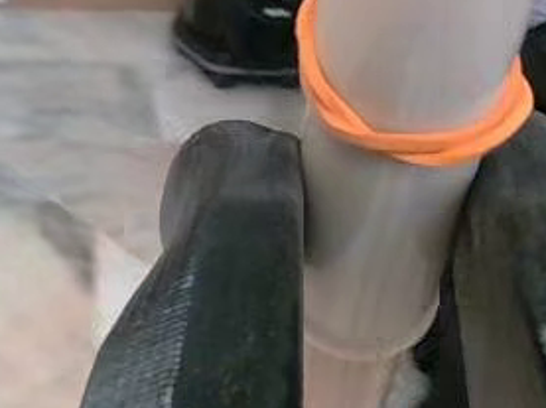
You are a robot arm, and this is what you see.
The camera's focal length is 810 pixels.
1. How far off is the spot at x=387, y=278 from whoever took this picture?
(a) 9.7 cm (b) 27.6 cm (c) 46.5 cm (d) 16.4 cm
(a) 9.7 cm
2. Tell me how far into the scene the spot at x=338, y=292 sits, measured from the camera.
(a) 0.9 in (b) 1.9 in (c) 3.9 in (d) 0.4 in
(c) 3.9 in
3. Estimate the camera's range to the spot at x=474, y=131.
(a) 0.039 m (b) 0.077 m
(b) 0.077 m
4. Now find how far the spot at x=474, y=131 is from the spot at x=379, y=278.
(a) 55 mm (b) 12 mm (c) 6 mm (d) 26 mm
(d) 26 mm
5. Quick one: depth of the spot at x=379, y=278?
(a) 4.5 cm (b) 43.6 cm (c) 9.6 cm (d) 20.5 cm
(c) 9.6 cm
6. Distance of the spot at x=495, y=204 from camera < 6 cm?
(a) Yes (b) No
(b) No
